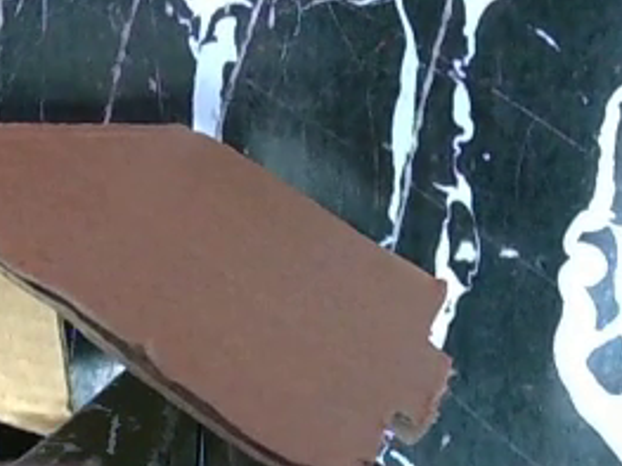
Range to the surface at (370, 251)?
About 16.0 centimeters
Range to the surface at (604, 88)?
About 15.7 centimeters
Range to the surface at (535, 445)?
About 16.8 centimeters
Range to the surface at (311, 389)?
About 10.6 centimeters
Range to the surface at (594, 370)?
About 16.4 centimeters
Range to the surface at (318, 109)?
About 16.4 centimeters
